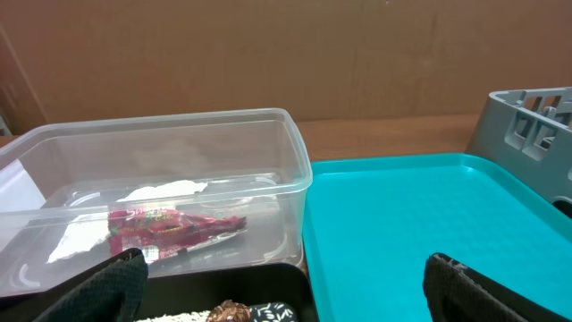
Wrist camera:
Measured at the fingertips, my distance to the teal tray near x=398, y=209 is 0.30 m.
